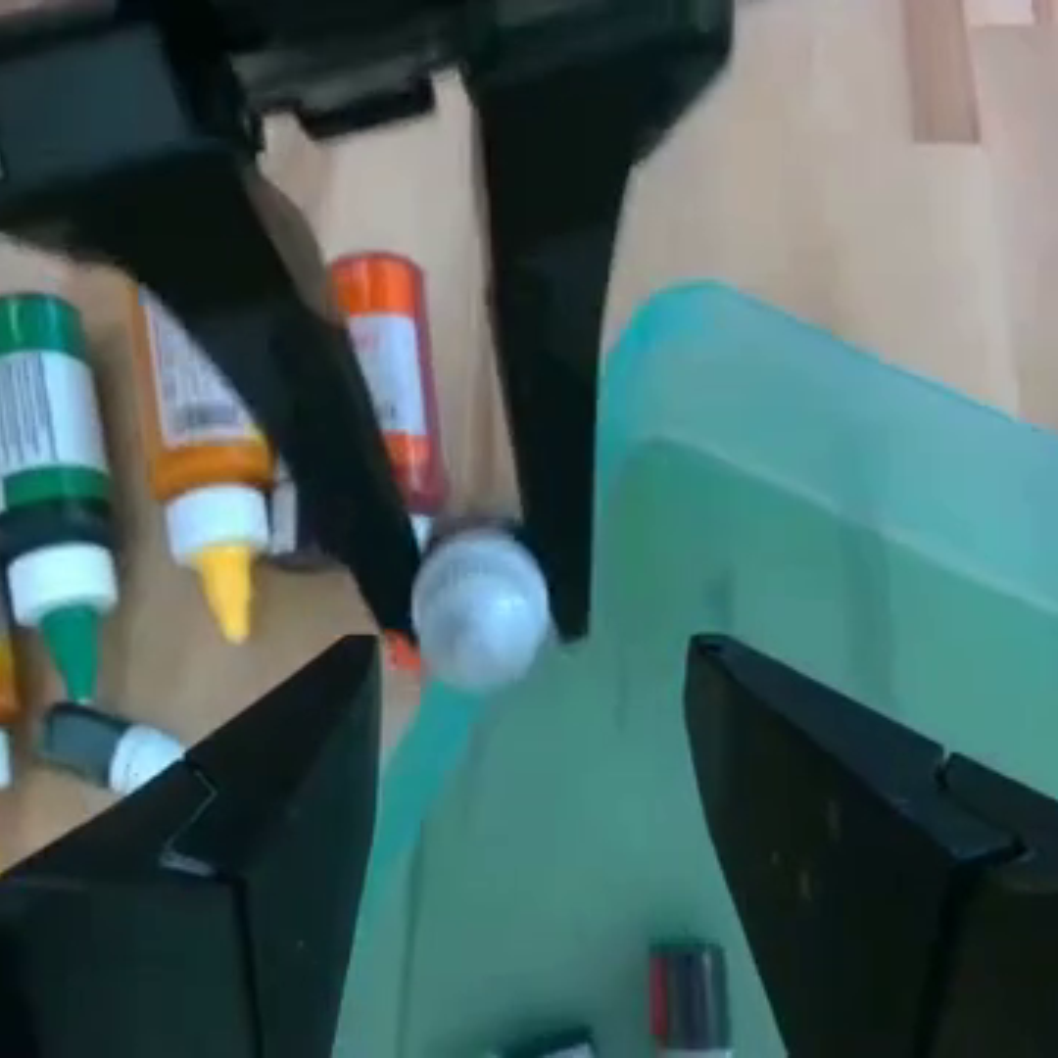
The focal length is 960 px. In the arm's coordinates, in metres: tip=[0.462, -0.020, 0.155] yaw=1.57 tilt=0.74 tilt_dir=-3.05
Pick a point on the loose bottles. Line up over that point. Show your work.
Loose bottles: pixel (27, 442)
Where the gripper would land: (553, 816)
Error right in the image ≈ -0.143 m
Error up in the image ≈ 0.097 m
Image right, in the arm's axes = (cos(yaw), sin(yaw)) = (cos(1.57), sin(1.57)) = (0.001, 1.000)
Image up, in the arm's axes = (-sin(yaw), cos(yaw)) = (-1.000, 0.001)
Move = error right × image right + error up × image up = -0.143 × (0.001, 1.000) + 0.097 × (-1.000, 0.001) = (-0.097, -0.143) m
Goal = tip + move = (0.462, -0.020) + (-0.097, -0.143) = (0.365, -0.163) m
Distance to move = √((-0.097)² + (-0.143)²) = 0.173 m
Lined up already (within 0.02 m)? 0.173 ≥ 0.02, so no
